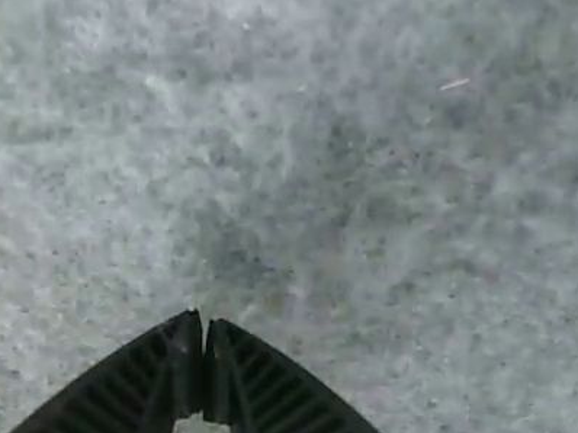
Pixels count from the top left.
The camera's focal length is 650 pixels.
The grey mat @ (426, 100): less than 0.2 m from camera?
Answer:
yes
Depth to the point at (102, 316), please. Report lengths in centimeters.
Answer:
12.9
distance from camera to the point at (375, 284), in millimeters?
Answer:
132
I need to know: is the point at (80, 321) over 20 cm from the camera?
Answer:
no
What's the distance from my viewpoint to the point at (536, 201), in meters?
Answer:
0.128
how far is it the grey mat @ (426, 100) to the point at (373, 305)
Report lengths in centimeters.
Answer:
4.2
